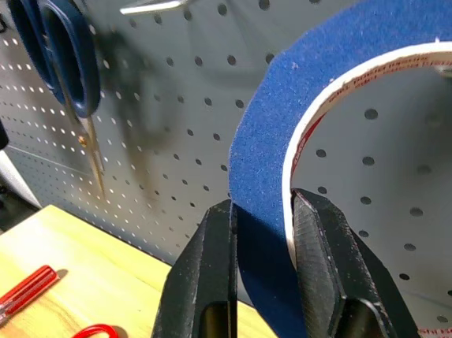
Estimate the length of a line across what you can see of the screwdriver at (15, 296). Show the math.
Physical size ~ 2.5 cm
Endpoints: (11, 290), (24, 306)
Size in pixels = sqrt((24 - 11)**2 + (306 - 290)**2) = 21 px
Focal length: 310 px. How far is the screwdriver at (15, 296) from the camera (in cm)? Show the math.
Distance = focal length * physical size / size in pixels = 310 * 2.5 / 21 = 36.9 cm
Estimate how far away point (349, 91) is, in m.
0.10
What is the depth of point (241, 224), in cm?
9.5
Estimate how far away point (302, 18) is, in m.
0.14
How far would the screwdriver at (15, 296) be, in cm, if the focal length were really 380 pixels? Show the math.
Distance = focal length * physical size / size in pixels = 380 * 2.5 / 21 = 45.2 cm
